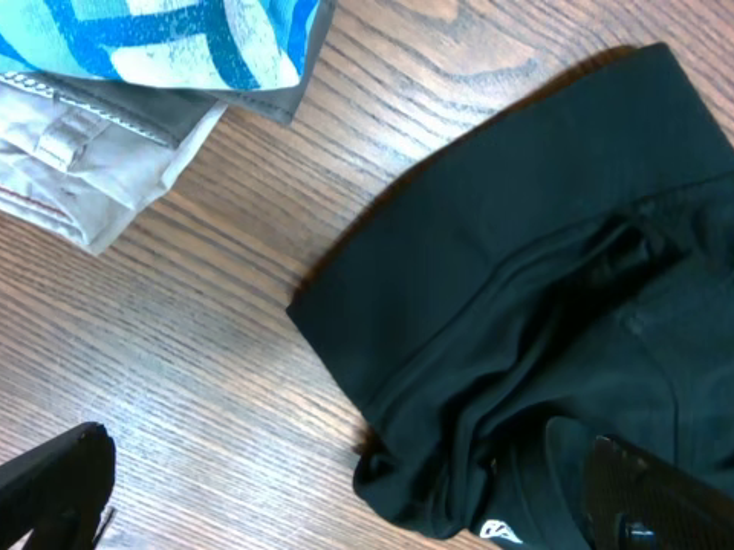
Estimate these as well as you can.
depth check: the blue striped cloth at (x=152, y=37) beyond the spot at pixel (x=370, y=199)? Format: JSON
Answer:
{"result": false}
depth check: the spot at pixel (x=688, y=482) beyond the spot at pixel (x=116, y=365)? Format: JSON
Answer:
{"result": false}
depth check: the spot at pixel (x=509, y=177) beyond the spot at pixel (x=28, y=97)? Format: JSON
Answer:
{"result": true}
Estimate the distance from the camera to the spot at pixel (x=561, y=382). [inches] Format: JSON
Answer:
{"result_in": 8.1}
From the camera, how far is the spot at pixel (x=326, y=399) in inches? Format: JSON
Answer:
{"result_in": 9.1}
